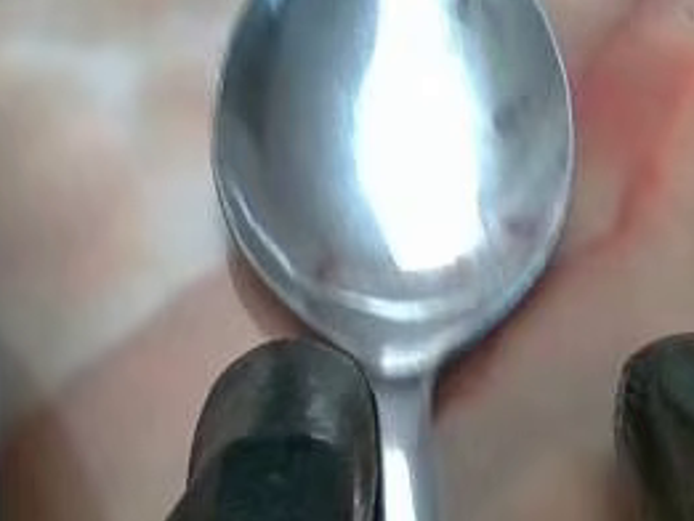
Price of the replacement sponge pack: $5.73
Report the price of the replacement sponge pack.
The replacement sponge pack costs $5.73.
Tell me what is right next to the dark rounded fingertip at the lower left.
The handle of a metal spoon is right next to the dark fingertip.
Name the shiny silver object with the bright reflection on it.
a metal spoon
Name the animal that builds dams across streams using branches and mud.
the beaver
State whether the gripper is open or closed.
The gripper is open.
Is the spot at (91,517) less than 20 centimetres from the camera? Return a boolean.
true
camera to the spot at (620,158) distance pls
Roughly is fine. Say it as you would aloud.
twelve centimetres
